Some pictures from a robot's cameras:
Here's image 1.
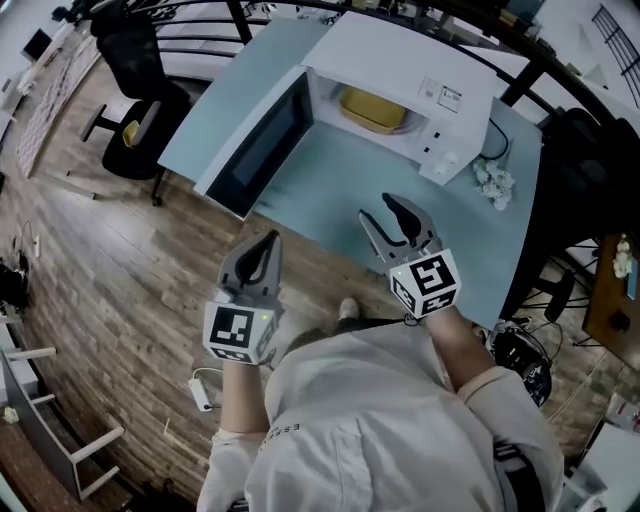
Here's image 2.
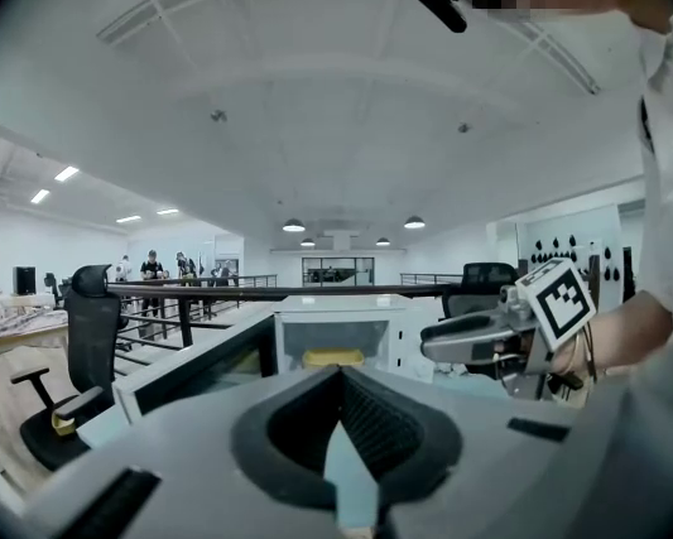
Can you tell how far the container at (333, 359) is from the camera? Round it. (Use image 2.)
About 0.6 m.
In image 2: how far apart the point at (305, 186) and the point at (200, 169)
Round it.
About 2.4 m.
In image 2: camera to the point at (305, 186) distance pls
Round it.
About 4.4 m.
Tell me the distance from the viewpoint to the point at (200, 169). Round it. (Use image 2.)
About 2.5 m.
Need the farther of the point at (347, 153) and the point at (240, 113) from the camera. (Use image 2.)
The point at (347, 153).
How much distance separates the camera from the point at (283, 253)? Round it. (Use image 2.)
About 7.7 m.
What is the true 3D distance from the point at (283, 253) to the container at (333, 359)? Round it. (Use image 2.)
About 7.5 m.
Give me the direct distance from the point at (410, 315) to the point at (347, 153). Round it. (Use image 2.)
About 3.8 m.
